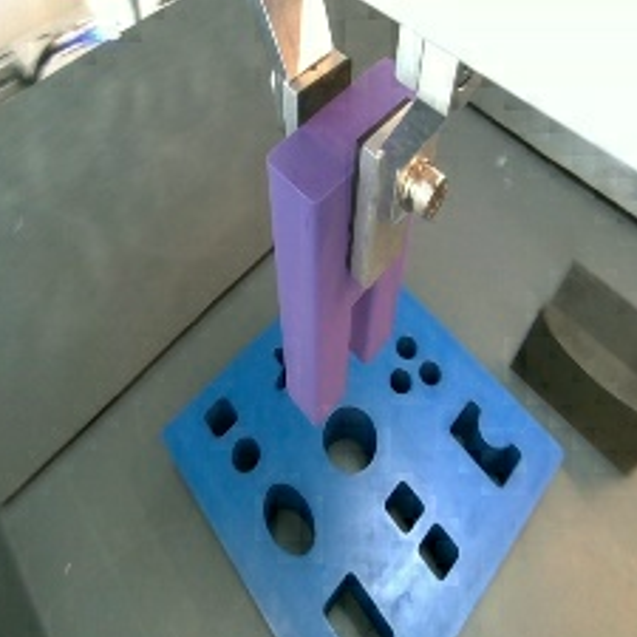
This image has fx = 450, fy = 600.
[request] what's the real distance the surface at (593, 188) to the blue block near (389, 519)
In inches, please. Return JSON.
[reply] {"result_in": 16.7}
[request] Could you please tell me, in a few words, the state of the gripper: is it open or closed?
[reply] Closed around an object
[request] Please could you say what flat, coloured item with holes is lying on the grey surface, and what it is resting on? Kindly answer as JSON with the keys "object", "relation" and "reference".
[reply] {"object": "blue board with holes", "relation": "on", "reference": "grey surface"}
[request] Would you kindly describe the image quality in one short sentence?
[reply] The image is well lit but slightly soft and low in resolution, with an overexposed area at the top left.
